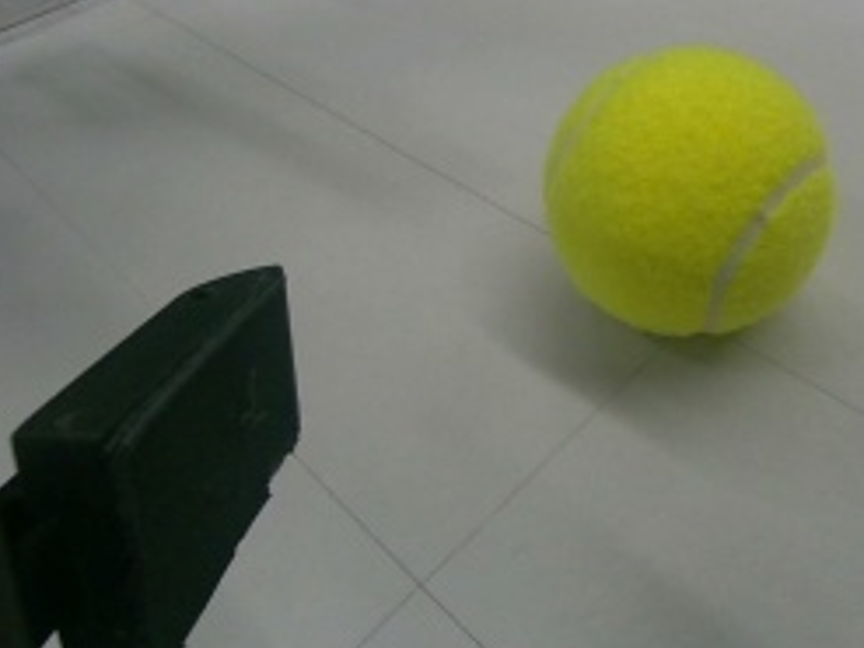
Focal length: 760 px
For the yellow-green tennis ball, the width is 6.1 cm.
